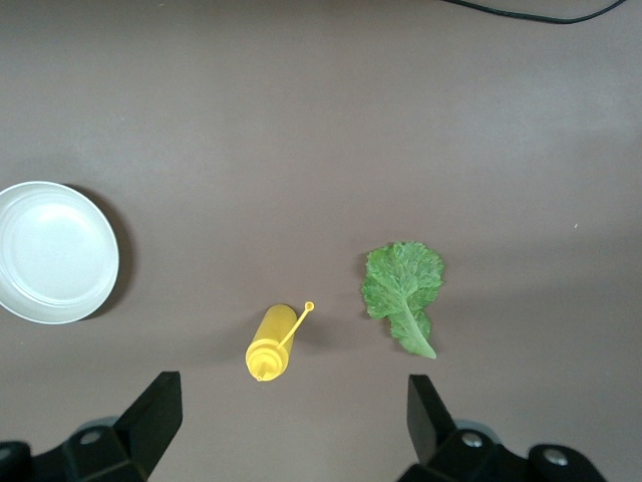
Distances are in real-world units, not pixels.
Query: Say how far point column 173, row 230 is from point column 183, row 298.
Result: That's roughly 10.0 centimetres.
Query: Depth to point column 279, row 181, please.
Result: Depth: 53.9 centimetres.
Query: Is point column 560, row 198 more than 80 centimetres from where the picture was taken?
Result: No.
